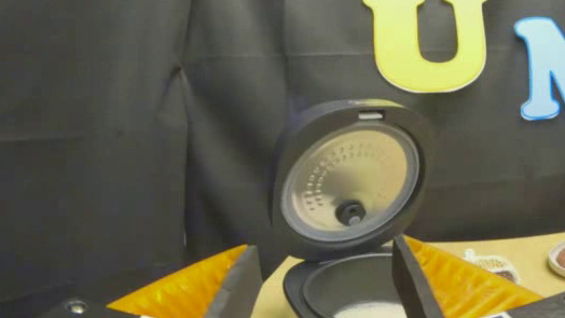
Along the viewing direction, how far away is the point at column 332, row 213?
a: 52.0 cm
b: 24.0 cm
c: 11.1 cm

a

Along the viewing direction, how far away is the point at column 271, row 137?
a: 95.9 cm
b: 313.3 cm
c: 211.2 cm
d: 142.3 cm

a

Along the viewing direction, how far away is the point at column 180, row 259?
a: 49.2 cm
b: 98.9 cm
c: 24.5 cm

b

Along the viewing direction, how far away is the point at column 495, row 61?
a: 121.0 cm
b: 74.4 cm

b

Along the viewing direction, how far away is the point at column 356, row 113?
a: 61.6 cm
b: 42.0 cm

b

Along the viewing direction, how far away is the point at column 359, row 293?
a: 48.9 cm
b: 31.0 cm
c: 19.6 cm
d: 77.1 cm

a

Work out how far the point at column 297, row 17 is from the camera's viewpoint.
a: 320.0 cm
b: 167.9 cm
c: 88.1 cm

c

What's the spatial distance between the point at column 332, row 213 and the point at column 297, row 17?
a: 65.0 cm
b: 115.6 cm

a

